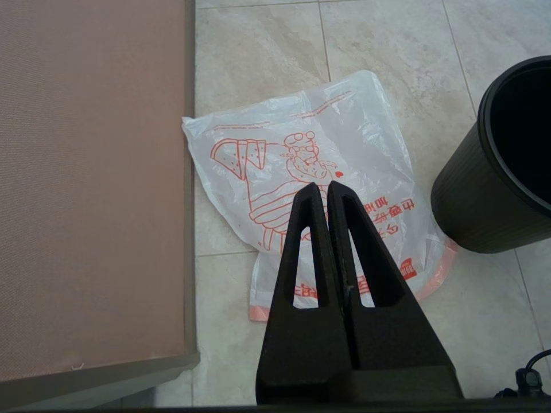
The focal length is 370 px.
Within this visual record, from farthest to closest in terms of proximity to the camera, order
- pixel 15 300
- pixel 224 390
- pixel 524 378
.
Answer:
pixel 224 390 > pixel 524 378 > pixel 15 300

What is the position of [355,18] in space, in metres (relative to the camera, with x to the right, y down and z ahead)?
(0.192, -0.450, 0.881)

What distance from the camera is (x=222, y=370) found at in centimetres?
62.7

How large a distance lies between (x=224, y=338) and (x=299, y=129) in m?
0.421

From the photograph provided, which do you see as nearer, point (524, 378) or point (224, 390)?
point (524, 378)

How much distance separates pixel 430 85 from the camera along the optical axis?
81.6 cm

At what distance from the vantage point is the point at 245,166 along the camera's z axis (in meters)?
0.666

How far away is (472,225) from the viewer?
1.928 ft

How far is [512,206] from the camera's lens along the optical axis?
46.7 centimetres

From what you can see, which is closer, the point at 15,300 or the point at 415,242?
the point at 15,300

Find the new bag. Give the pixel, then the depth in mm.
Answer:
(305,172), 702 mm

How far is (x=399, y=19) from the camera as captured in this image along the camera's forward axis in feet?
2.885

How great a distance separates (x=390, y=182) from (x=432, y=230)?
4.64 inches

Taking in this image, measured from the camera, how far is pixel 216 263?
2.238ft

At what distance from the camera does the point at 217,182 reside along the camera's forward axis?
26.01 inches

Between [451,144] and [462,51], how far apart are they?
251 mm

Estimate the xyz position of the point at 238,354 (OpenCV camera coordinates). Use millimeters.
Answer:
(-63, 253, 635)

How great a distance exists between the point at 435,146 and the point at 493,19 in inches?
15.74
